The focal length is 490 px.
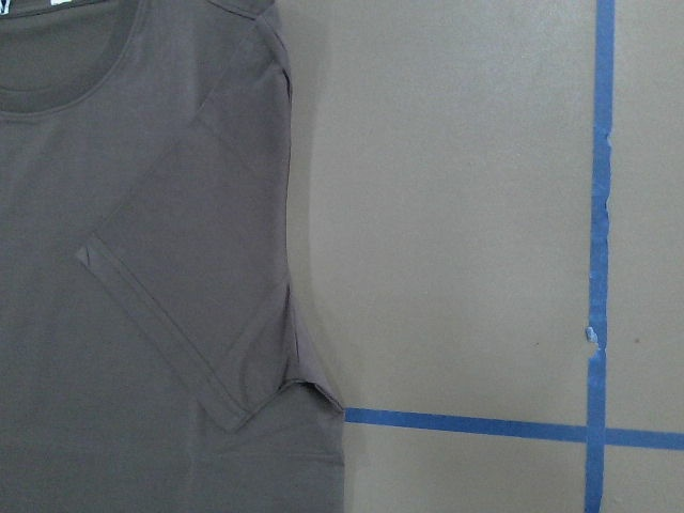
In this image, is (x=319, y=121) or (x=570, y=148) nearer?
(x=570, y=148)

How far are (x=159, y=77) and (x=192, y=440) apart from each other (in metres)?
0.258

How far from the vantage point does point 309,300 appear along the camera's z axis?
329mm

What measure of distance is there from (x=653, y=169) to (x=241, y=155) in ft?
0.840

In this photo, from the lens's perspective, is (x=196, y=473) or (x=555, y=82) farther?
(x=196, y=473)

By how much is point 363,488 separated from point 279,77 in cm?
27.8

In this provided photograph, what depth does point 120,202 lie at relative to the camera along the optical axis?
35.9 centimetres

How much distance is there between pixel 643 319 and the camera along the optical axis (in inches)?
11.22

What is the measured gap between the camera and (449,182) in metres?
0.309

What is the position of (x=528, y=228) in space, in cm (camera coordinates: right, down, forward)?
(11.2, -1.6, 29.9)

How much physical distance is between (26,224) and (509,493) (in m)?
0.389

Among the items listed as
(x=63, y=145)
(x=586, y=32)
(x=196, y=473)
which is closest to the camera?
(x=586, y=32)

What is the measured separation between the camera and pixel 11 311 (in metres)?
0.378

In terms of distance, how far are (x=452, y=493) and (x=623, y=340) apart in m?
0.139

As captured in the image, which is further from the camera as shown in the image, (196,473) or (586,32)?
(196,473)

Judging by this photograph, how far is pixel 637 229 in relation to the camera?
0.939 ft

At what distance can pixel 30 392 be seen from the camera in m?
0.374

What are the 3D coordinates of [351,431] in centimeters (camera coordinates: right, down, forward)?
(0.5, 11.5, 32.2)

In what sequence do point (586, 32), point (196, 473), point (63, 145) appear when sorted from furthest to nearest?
point (63, 145)
point (196, 473)
point (586, 32)

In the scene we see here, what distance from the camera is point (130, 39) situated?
0.359 meters

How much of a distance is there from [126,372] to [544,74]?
34.3 centimetres

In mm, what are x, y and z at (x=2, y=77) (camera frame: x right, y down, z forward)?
(-266, -139, 383)

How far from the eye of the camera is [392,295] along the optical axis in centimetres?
31.6
